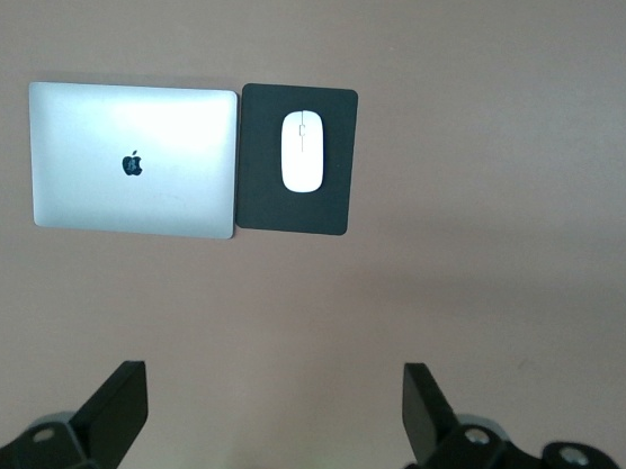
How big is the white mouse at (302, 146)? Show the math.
Physical span ≈ 11.5 cm
Edges: (302, 110), (302, 192)
Span in the image = 192 - 110 = 82 px
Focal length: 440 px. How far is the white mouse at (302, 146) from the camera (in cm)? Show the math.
Depth = focal length * physical span / span in the image = 440 * 11.5 / 82 = 61.7 cm
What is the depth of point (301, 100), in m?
0.615
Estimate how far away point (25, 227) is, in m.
0.658
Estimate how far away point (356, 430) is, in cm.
68.8
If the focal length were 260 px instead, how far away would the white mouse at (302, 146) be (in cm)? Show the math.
Depth = focal length * physical span / span in the image = 260 * 11.5 / 82 = 36.5 cm
